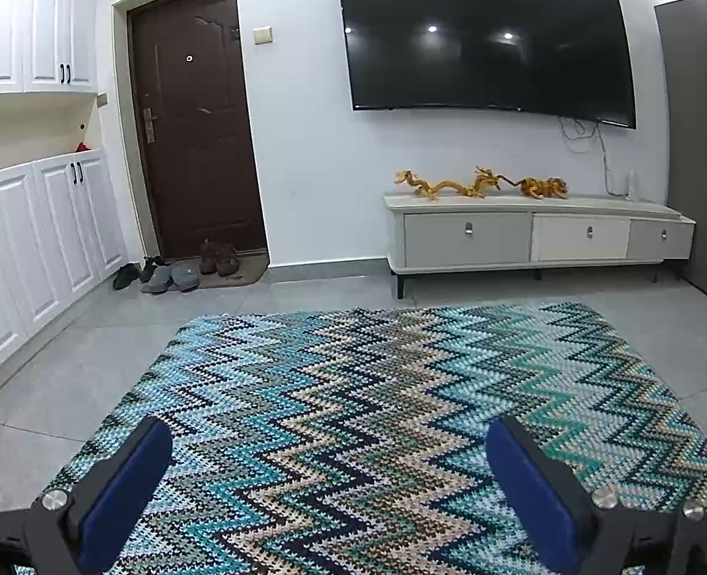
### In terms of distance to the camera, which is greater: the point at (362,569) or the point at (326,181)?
the point at (326,181)

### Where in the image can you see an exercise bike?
no exercise bike visible

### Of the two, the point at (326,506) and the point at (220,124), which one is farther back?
the point at (220,124)

